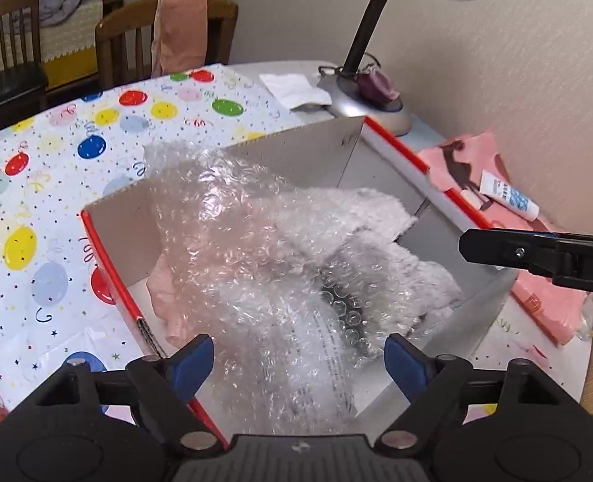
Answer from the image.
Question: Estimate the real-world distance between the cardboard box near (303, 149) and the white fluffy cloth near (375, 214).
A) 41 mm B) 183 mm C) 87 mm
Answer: C)

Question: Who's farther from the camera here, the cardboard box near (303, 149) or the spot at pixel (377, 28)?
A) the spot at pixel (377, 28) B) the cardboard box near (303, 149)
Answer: A)

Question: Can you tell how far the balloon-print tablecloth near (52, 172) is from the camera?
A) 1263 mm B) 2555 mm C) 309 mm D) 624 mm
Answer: C)

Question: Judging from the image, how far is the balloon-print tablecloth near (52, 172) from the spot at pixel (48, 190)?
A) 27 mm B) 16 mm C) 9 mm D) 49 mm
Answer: A)

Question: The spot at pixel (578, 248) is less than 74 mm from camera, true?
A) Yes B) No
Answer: B)

